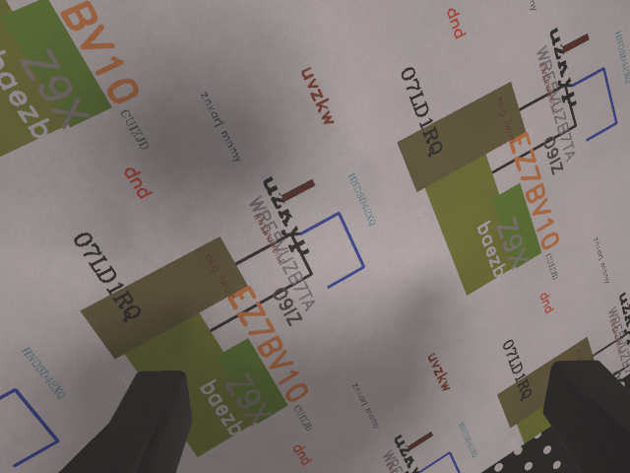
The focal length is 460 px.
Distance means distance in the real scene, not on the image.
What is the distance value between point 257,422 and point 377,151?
0.305 feet

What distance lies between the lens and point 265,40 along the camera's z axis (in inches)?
4.88

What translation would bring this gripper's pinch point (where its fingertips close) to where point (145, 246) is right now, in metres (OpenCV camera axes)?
(-0.056, -0.026, 0.043)

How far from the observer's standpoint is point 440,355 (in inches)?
6.35

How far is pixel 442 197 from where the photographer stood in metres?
0.148

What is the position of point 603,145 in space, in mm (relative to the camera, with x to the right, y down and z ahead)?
(100, -32, 161)

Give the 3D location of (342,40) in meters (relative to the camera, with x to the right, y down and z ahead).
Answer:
(0.008, -0.054, 0.129)

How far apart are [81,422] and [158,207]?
0.217 ft

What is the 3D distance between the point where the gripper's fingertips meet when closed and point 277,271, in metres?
0.061

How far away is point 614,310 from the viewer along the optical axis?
0.586ft

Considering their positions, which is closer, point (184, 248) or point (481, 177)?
point (184, 248)

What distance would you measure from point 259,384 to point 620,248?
0.461 ft

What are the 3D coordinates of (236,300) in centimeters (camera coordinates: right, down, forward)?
(-2.3, 1.9, 13.7)

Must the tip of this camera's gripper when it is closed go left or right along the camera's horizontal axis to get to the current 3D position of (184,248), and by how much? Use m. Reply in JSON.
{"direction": "left", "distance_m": 0.046}

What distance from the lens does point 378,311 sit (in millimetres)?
151

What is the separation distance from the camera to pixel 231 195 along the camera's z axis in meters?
0.130

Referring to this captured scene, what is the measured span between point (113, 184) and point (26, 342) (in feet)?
0.160

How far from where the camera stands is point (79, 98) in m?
0.115

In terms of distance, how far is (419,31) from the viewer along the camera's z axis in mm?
135

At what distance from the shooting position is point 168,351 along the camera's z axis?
135 millimetres

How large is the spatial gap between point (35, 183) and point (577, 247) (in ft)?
0.568

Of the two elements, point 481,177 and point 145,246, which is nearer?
point 145,246

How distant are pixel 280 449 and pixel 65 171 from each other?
10.6 centimetres
